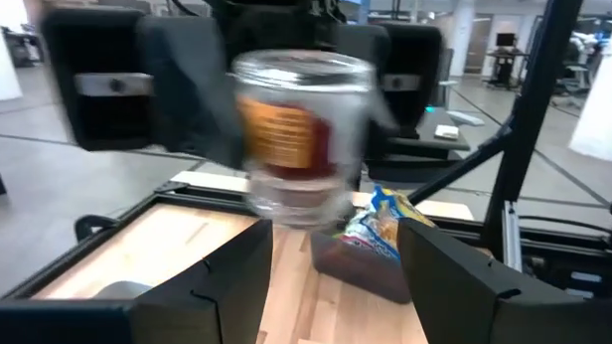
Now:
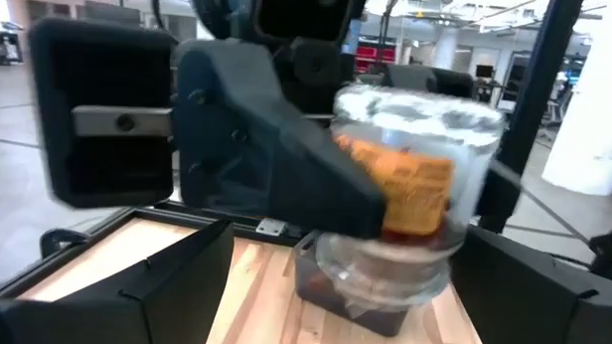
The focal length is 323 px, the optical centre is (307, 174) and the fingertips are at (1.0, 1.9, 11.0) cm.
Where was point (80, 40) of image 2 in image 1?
[77, 23]
